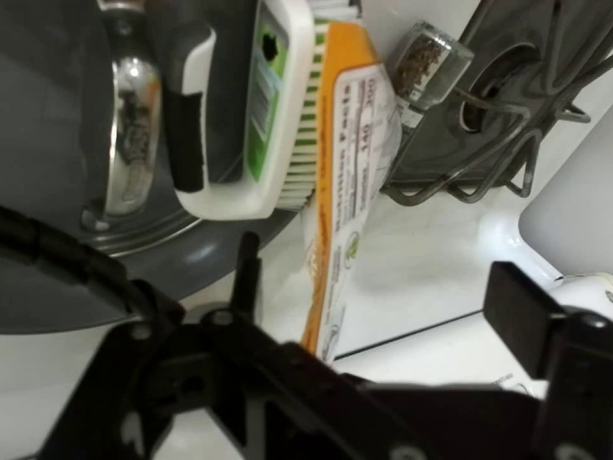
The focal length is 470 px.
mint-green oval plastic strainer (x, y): Can't see any mint-green oval plastic strainer
viewer distance to the bag at column 345, row 153: 15.5 centimeters
white-green brush (x, y): column 275, row 115
